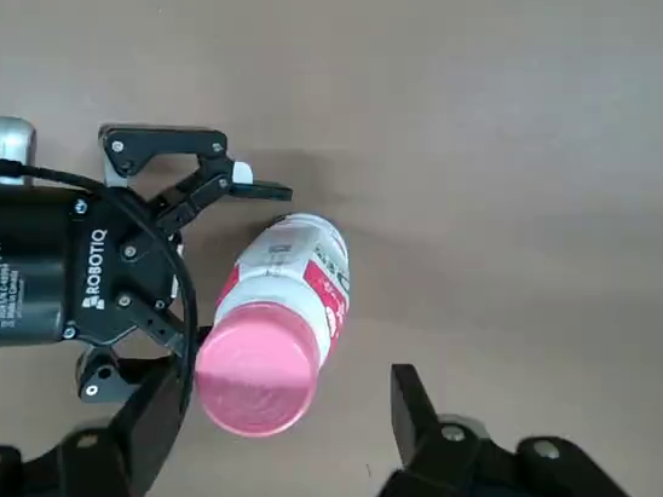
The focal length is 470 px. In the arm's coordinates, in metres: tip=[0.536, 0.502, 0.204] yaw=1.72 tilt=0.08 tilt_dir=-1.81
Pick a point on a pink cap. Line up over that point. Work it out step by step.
Pink cap: at (255, 374)
Spot straight below the gripper: (287, 376)
Offset right in the image: about -0.008 m
Offset up in the image: about 0.005 m
Image right, in the arm's axes = (cos(yaw), sin(yaw)) = (cos(1.72), sin(1.72)) = (-0.149, 0.989)
Image up, in the arm's axes = (-sin(yaw), cos(yaw)) = (-0.989, -0.149)
Move = offset right * image right + offset up * image up = -0.008 * (-0.149, 0.989) + 0.005 * (-0.989, -0.149) = (-0.004, -0.009) m
Target = tip + move = (0.536, 0.502) + (-0.004, -0.009) = (0.532, 0.493) m
Distance to move = sqrt((-0.004)^2 + (-0.009)^2) = 0.010 m
Lined up before the move (within 0.02 m)? 0.010 < 0.02, so yes
